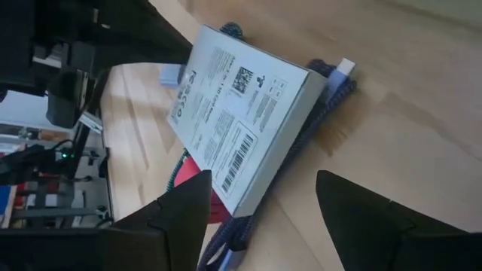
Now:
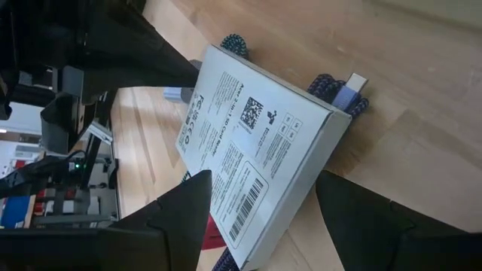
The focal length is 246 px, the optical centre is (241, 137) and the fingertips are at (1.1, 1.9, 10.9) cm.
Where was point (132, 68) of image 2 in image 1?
[136, 45]
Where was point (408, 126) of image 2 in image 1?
[391, 105]
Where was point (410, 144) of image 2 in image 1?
[393, 121]
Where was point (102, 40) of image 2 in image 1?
[114, 17]
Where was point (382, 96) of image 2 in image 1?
[368, 79]
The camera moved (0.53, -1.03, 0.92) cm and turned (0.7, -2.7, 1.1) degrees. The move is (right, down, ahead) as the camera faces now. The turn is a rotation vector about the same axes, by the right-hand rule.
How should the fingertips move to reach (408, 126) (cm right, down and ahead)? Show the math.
Same point in image 1: (391, 105)
Lens distortion: small
Corrected for the turn = (391, 105) rotated by (-0.7, 2.7, -1.1) degrees = (406, 104)
Disparity in y = 104 - 126 = -22 px
Pixels from centre = 104 - 137 = -33 px
Depth = (focal length * move down - pixels from centre * move ahead) / disparity = (246 * (-1.03) - (-33) * 0.92) / (-22) = (-253.38 - (-30.36)) / (-22) = -223.02 / (-22) = 10.1 cm
Right of the camera = (x - centre x) * depth / focal length = (408 - 241) * 10.1 / 246 = 6.9 cm
Down from the camera = (y - centre y) * depth / focal length = (126 - 137) * 10.1 / 246 = -0.5 cm
From the fingertips = (right, down, depth) - fingertips = (6.9, -0.5, 10.1) - (1.1, 1.9, 10.9) = (5.8, -2.4, -0.8) cm
Would closing now pinch that exact spot? no
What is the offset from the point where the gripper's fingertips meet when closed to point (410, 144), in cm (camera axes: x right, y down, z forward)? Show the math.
Same point in image 1: (393, 121)
Lens distortion: small
Corrected for the turn = (393, 121) rotated by (-0.7, 2.7, -1.1) degrees = (409, 120)
Disparity in y = 120 - 144 = -24 px
Pixels from centre = 120 - 137 = -17 px
Depth = (focal length * move down - pixels from centre * move ahead) / disparity = (246 * (-1.03) - (-17) * 0.92) / (-24) = (-253.38 - (-15.64)) / (-24) = -237.74 / (-24) = 9.9 cm
Right of the camera = (x - centre x) * depth / focal length = (410 - 241) * 9.9 / 246 = 6.8 cm
Down from the camera = (y - centre y) * depth / focal length = (144 - 137) * 9.9 / 246 = 0.3 cm
From the fingertips = (right, down, depth) - fingertips = (6.8, 0.3, 9.9) - (1.1, 1.9, 10.9) = (5.7, -1.6, -1.0) cm
Would closing now pinch that exact spot? no
